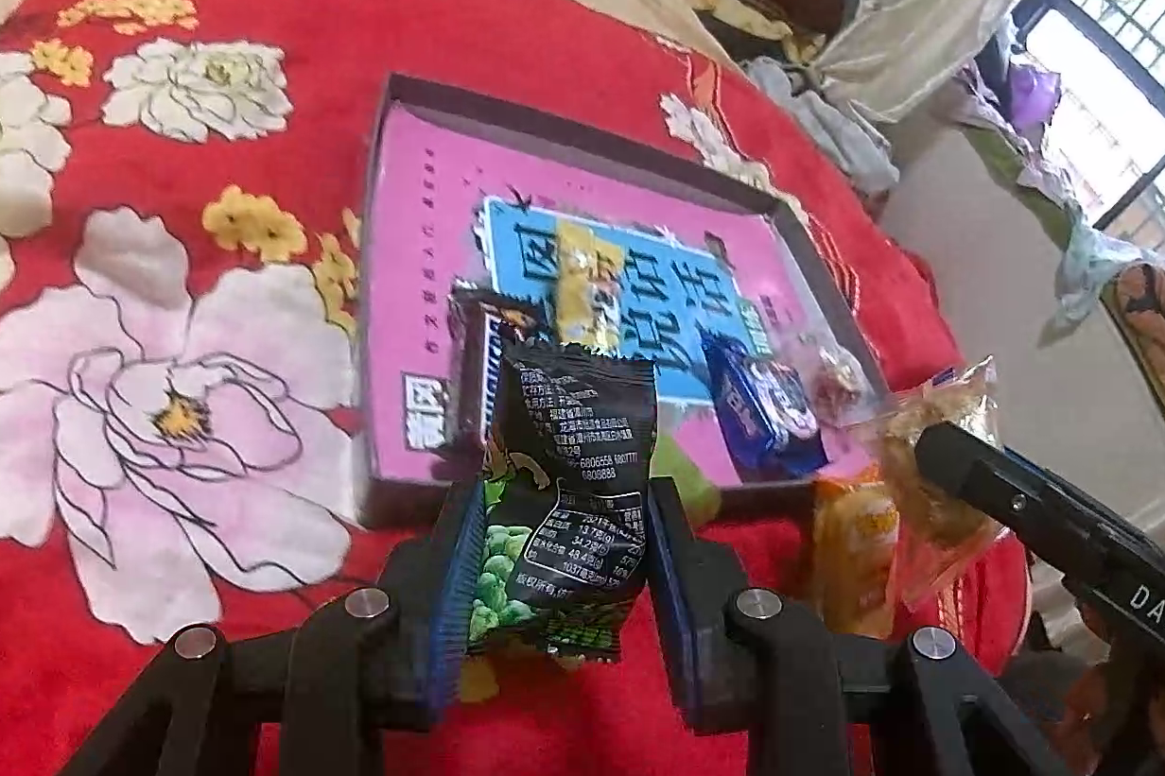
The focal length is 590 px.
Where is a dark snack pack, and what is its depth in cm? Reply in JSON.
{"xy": [573, 418], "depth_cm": 10.2}
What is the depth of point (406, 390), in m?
0.209
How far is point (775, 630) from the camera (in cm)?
7.1
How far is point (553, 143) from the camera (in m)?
0.341
